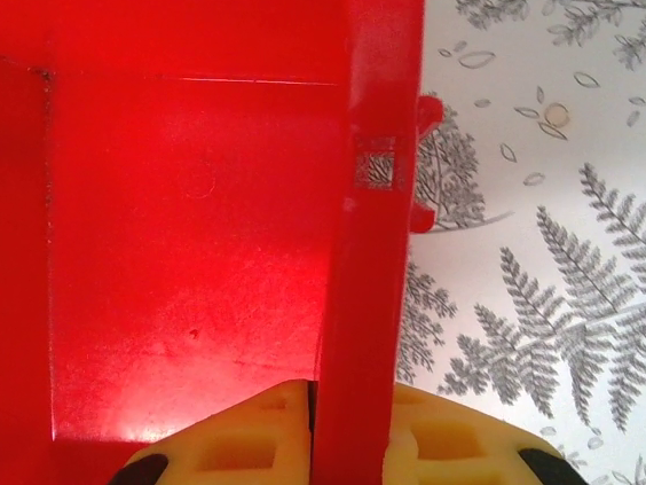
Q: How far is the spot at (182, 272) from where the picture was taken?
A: around 143 millimeters
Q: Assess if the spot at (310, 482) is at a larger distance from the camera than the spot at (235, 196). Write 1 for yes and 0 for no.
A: 0
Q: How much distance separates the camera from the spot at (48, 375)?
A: around 150 millimeters
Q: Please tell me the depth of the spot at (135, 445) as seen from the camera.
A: around 152 millimeters
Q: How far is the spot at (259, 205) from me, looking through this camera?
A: around 138 millimeters
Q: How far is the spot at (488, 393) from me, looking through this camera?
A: around 154 millimeters
